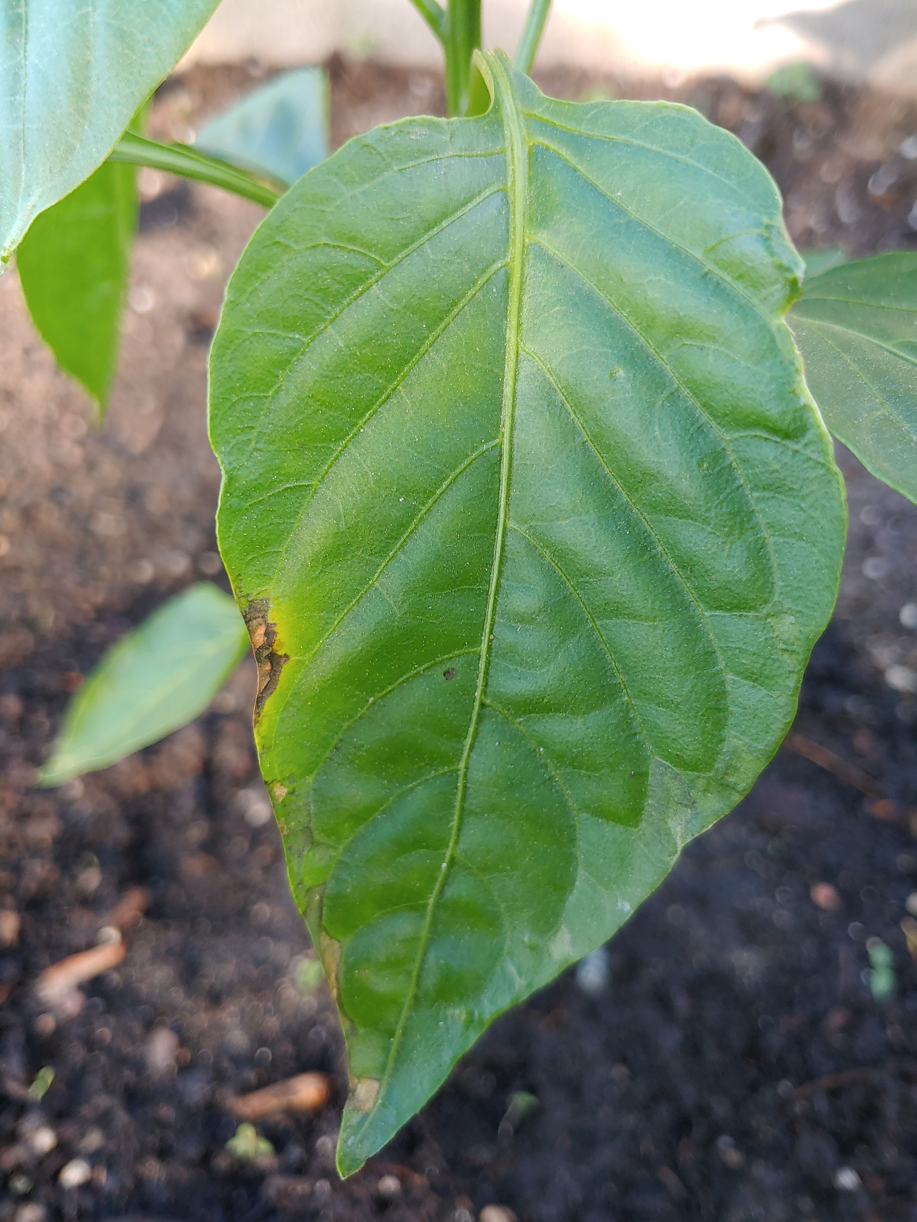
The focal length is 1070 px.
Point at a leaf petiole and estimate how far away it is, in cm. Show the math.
Pixel: (197, 168)
Opposite edges: (118, 143), (281, 195)
Span in the image = √((281 − 118)² + (195 − 143)²) = 171 px
Real span ≈ 2.3 cm
Distance from the camera = focal length × real span / span in the image = 1070 × 2.3 / 171 = 14.4 cm
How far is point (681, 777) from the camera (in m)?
0.12
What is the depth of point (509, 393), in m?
0.12
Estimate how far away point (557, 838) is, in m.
0.12
